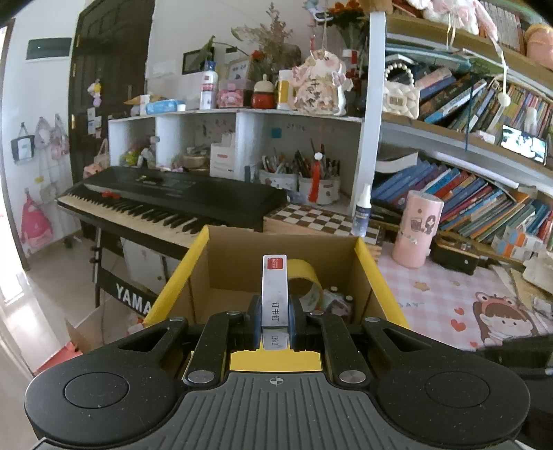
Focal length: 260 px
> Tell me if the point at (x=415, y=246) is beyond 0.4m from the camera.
Yes.
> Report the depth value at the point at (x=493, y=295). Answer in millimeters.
About 448mm.
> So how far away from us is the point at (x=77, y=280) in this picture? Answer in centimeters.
That's 148.2cm.
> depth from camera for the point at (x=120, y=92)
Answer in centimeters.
Around 122.9cm.
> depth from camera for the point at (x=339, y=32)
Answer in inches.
It's about 26.0in away.
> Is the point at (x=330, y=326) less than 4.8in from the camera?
Yes.
